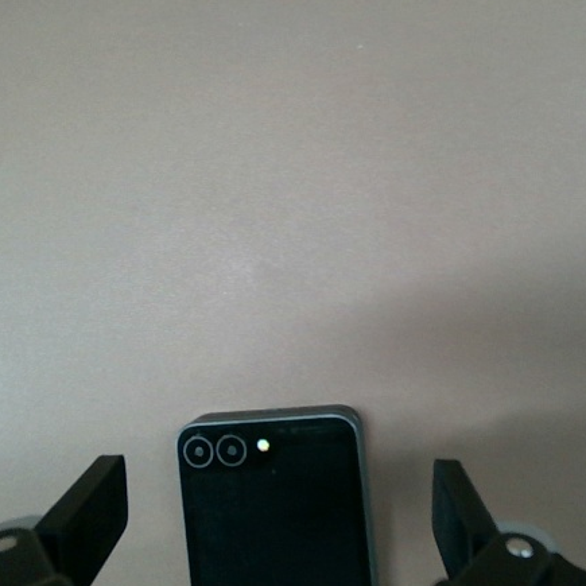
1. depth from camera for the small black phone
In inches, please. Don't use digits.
eight inches
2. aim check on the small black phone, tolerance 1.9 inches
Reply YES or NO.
YES
